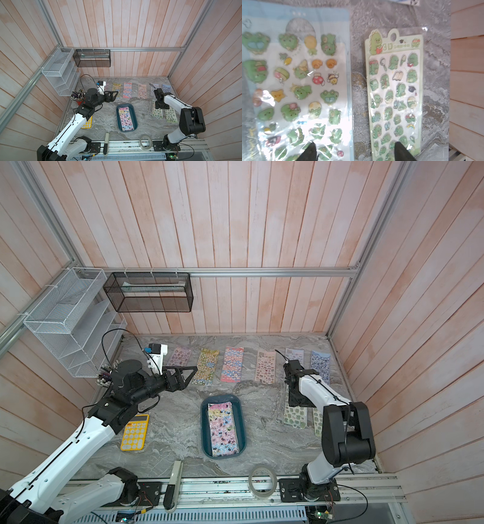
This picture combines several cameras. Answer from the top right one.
1. I'm aiming for the dinosaur sheet seen at column 394, row 98: left or right from here?
right
2. Tell me the sideways distance I'd have to cover to line up with the frog sheet seen at column 294, row 89. (in mm) Just the number. Positive means right.
-66
3. Give me the depth of the dinosaur sheet seen at column 394, row 98. (in mm) Just the number.
173
4. How far forward of the tool tip is the frog sheet seen at column 294, row 89, along the tool axis (mm)? Just the number.
42
